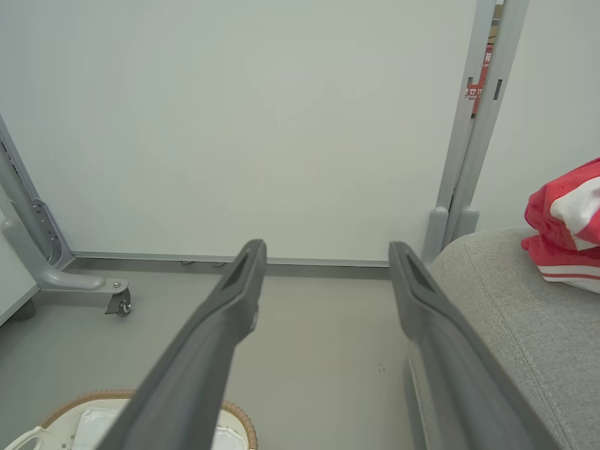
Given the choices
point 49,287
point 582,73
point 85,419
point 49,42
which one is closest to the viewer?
point 85,419

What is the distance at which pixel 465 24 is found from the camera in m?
0.507

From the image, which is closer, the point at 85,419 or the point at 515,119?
the point at 85,419

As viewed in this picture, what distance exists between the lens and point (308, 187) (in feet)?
2.270

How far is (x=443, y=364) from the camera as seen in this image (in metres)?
0.067

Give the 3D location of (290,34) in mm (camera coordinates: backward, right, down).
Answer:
(-541, -17, -340)

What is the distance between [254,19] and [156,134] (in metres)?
0.310

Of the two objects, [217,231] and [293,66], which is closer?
[293,66]

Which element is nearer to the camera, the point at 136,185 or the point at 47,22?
the point at 47,22

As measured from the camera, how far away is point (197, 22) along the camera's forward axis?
546 mm

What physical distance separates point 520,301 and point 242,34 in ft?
1.934

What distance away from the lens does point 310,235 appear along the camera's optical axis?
0.758 m

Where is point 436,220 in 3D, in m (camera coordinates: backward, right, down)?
(-0.686, 0.312, -0.011)

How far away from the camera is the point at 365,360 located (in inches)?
24.60

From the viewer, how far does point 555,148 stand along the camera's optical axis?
23.23 inches

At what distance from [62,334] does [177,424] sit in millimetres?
882

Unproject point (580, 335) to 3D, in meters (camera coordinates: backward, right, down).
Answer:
(-0.252, 0.247, 0.098)

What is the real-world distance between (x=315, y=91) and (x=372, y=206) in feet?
0.914

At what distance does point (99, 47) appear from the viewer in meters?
0.582

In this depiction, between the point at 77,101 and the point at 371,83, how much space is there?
599mm

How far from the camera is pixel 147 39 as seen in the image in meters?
0.568

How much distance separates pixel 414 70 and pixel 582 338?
1.614ft

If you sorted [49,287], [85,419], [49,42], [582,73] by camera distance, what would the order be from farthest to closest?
[49,287] → [49,42] → [582,73] → [85,419]
